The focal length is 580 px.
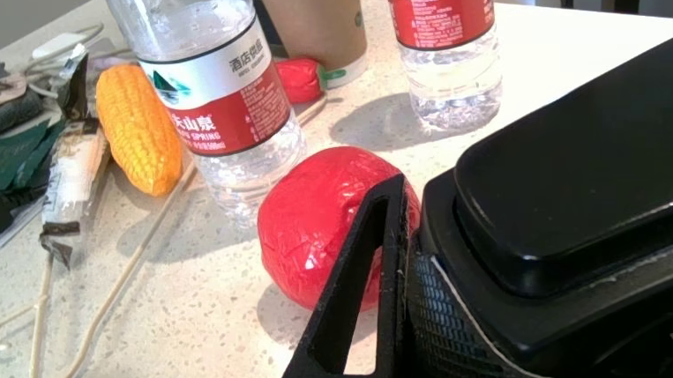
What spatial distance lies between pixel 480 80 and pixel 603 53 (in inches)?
4.88

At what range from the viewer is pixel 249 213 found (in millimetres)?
354

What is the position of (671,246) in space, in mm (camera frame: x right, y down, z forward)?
(43, 7, 68)

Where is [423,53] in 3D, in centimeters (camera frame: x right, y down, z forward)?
(5.4, -8.3, 35.5)

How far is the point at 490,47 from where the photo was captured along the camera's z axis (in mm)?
361

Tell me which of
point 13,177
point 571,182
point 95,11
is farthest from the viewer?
point 95,11

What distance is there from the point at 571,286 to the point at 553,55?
0.401m

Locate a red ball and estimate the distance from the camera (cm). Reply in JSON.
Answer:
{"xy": [318, 221], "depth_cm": 25.6}

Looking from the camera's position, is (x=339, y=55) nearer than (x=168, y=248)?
No

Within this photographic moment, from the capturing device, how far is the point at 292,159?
347mm

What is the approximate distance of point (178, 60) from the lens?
0.944ft

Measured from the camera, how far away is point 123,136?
42.1 cm

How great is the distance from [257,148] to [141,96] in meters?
0.159

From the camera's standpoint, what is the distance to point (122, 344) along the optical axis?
322 mm

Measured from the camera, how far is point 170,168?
1.333ft

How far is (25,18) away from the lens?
1.736m

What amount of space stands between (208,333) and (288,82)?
20.4cm

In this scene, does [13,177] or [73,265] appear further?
[13,177]
